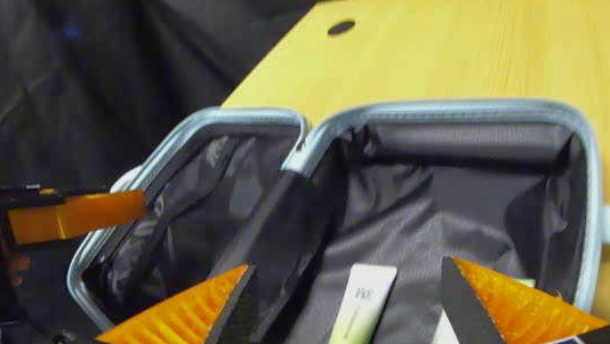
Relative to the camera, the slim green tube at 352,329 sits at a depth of 0.258 meters.
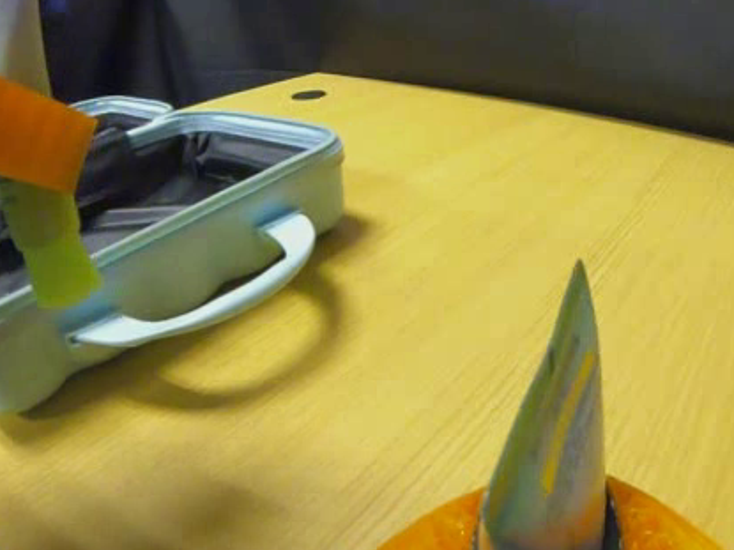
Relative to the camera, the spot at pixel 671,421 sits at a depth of 0.248 meters.
